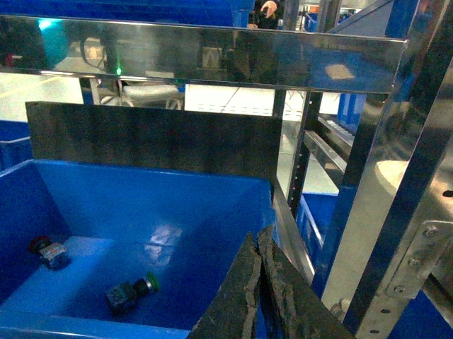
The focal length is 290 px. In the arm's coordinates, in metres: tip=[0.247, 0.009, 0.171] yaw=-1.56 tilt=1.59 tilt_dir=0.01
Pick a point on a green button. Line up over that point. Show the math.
Green button: at (132, 292)
Going straight down, the gripper lands: below the image
Gap right in the image ≈ -0.155 m
Gap up in the image ≈ 0.215 m
Image right, in the arm's axes = (cos(yaw), sin(yaw)) = (cos(-1.56), sin(-1.56)) = (0.011, -1.000)
Image up, in the arm's axes = (-sin(yaw), cos(yaw)) = (1.000, 0.011)
Move = gap right × image right + gap up × image up = -0.155 × (0.011, -1.000) + 0.215 × (1.000, 0.011) = (0.213, 0.157) m
Target = tip + move = (0.247, 0.009) + (0.213, 0.157) = (0.460, 0.166) m
Length of the move = √(0.213² + 0.157²) = 0.265 m
Lined up before the move (within 0.02 m)? 0.265 ≥ 0.02, so no
